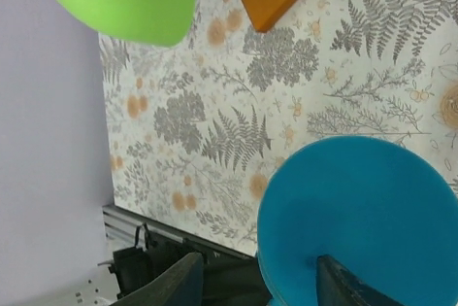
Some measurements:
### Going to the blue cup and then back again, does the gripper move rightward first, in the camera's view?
Yes.

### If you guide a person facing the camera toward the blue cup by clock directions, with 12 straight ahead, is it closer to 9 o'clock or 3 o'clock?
9 o'clock.

